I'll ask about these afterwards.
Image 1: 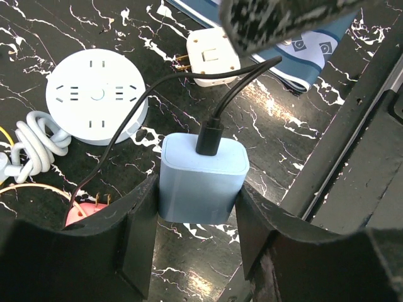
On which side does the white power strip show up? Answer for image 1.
Left.

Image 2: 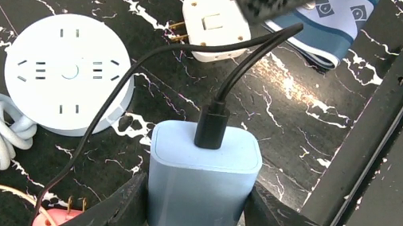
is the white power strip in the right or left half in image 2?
Left.

